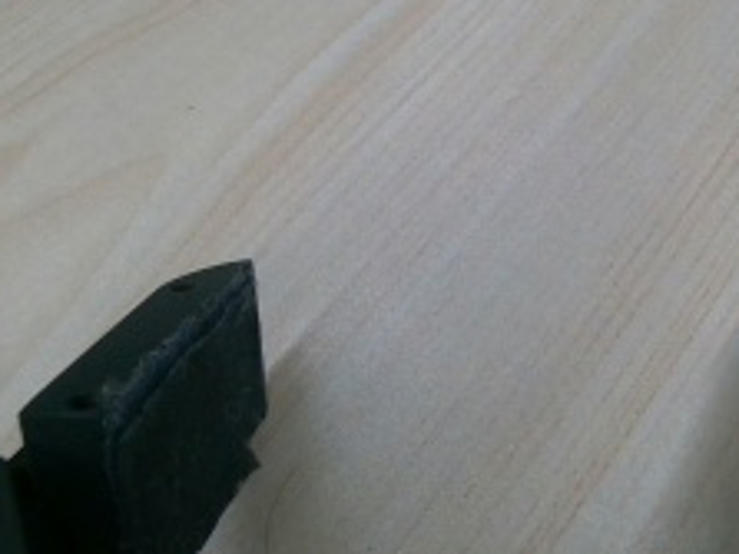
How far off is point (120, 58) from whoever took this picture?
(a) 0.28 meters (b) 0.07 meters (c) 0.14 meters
c
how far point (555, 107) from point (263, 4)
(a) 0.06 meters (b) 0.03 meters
a
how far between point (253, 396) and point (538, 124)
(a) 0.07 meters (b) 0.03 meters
a
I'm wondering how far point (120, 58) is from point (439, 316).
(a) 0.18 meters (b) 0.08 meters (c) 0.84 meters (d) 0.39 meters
b
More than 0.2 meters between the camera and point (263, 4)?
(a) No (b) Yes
a
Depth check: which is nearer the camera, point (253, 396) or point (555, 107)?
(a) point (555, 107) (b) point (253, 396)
b
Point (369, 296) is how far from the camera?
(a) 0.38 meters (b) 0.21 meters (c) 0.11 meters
c
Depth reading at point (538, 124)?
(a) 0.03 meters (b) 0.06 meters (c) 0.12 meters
c
